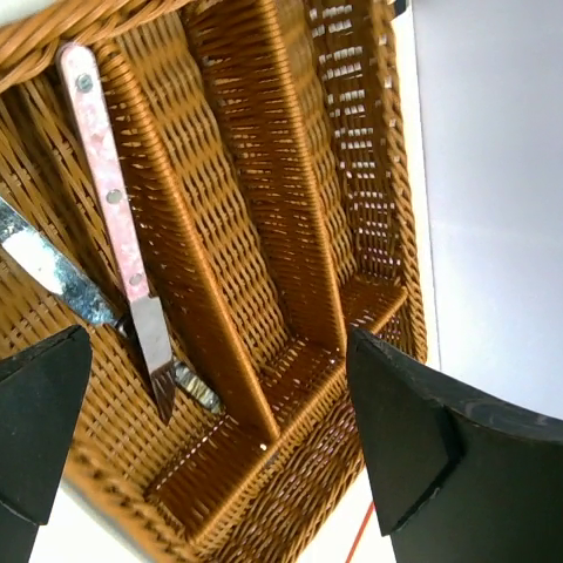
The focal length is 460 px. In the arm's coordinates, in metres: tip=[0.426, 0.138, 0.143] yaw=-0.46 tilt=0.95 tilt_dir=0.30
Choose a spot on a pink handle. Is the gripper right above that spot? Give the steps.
Pink handle: at (79, 69)
Going straight down, the gripper lands at: (57, 273)
Offset right in the picture ≈ -0.010 m (measured in the arm's xy plane; from this camera angle, the point appears right of the landing spot)
Offset up in the picture ≈ 0.085 m
Picture right, in the arm's axes = (cos(yaw), sin(yaw)) = (cos(-0.46), sin(-0.46)) = (0.896, -0.444)
Picture up, in the arm's axes = (-sin(yaw), cos(yaw)) = (0.444, 0.896)
Move = offset right * picture right + offset up * picture up = -0.010 * (0.896, -0.444) + 0.085 * (0.444, 0.896) = (0.029, 0.081) m
New position = tip + move = (0.426, 0.138) + (0.029, 0.081) = (0.455, 0.219) m
Distance to move = sqrt(0.029^2 + 0.081^2) = 0.086 m
Lined up (within 0.02 m)? 0.086 >= 0.02, so no
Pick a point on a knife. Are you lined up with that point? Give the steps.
Knife: at (19, 237)
Going straight down, the gripper lands at: (57, 273)
Offset right in the picture ≈ -0.016 m
Offset up in the picture ≈ 0.020 m
Picture right, in the arm's axes = (cos(yaw), sin(yaw)) = (cos(-0.46), sin(-0.46)) = (0.896, -0.444)
Picture up, in the arm's axes = (-sin(yaw), cos(yaw)) = (0.444, 0.896)
Move = offset right * picture right + offset up * picture up = -0.016 * (0.896, -0.444) + 0.020 * (0.444, 0.896) = (-0.005, 0.025) m
New position = tip + move = (0.426, 0.138) + (-0.005, 0.025) = (0.421, 0.163) m
Distance to move = sqrt((-0.005)^2 + 0.025^2) = 0.025 m
Lined up (within 0.02 m)? 0.025 >= 0.02, so no
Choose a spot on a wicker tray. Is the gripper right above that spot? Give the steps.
Wicker tray: at (256, 108)
Going straight down, the gripper lands at: (57, 273)
Offset right in the picture ≈ 0.105 m
Offset up in the picture ≈ 0.080 m
Picture right, in the arm's axes = (cos(yaw), sin(yaw)) = (cos(-0.46), sin(-0.46)) = (0.896, -0.444)
Picture up, in the arm's axes = (-sin(yaw), cos(yaw)) = (0.444, 0.896)
Move = offset right * picture right + offset up * picture up = 0.105 * (0.896, -0.444) + 0.080 * (0.444, 0.896) = (0.130, 0.025) m
New position = tip + move = (0.426, 0.138) + (0.130, 0.025) = (0.556, 0.163) m
Distance to move = sqrt(0.130^2 + 0.025^2) = 0.132 m
Lined up (within 0.02 m)? 0.132 >= 0.02, so no
